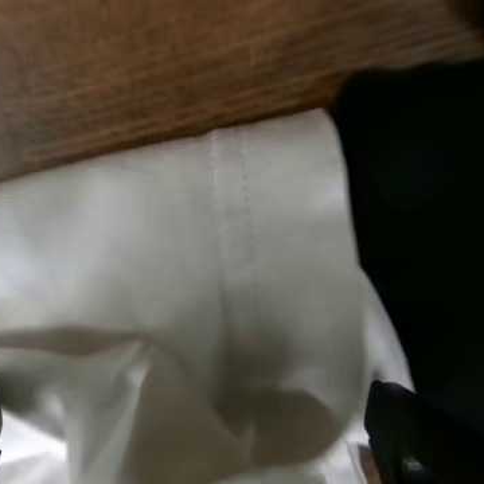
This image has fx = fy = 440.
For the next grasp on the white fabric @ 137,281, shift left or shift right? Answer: left
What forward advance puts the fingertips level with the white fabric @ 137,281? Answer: approximately 23mm
